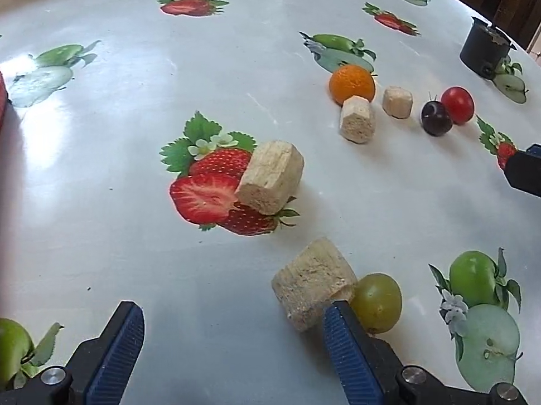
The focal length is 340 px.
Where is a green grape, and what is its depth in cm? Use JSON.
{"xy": [376, 296], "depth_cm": 13.7}
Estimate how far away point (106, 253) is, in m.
0.162
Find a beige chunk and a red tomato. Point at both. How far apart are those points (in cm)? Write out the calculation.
Beige chunk: pixel (313, 283), depth ≈ 13.0 cm
Red tomato: pixel (458, 105), depth ≈ 23.7 cm
Offset in the image plane ≈ 20.2 cm
Depth offset = 23.7 − 13.0 = 10.7 cm
Straight-line distance = √(offset in the image plane² + depth offset²) = √(20.2² + 10.7²) = 22.9 cm
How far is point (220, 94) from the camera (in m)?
0.235
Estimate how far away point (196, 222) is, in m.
0.176
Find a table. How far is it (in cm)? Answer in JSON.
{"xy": [150, 76], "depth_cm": 24.4}
